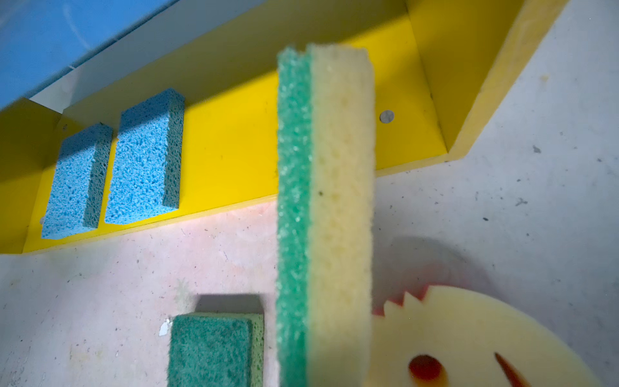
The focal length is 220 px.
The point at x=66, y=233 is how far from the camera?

23.8 cm

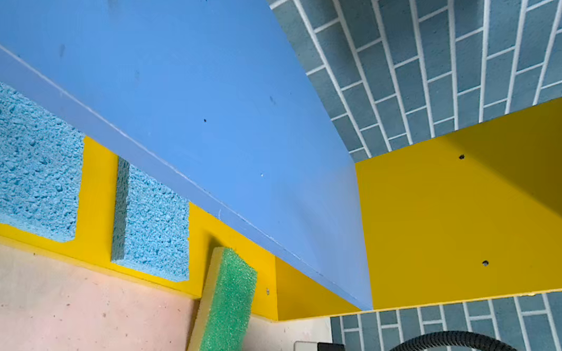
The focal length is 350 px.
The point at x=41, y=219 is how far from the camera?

20.5 cm

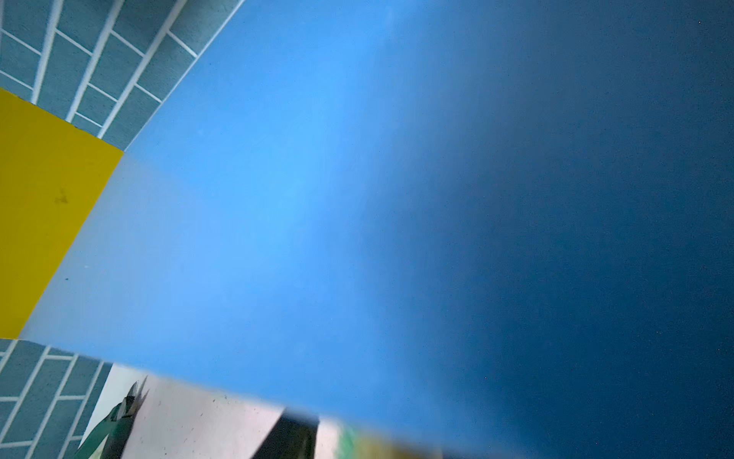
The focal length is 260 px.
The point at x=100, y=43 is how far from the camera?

34.5 cm

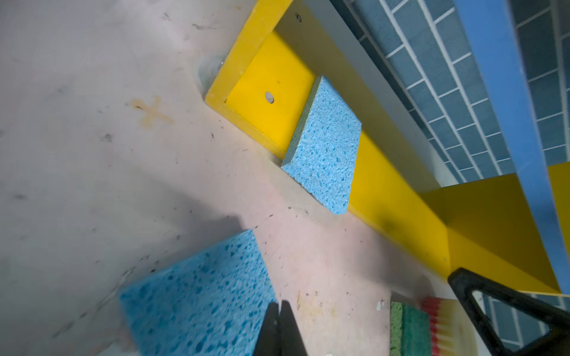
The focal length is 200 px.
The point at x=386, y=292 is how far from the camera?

25.5 cm

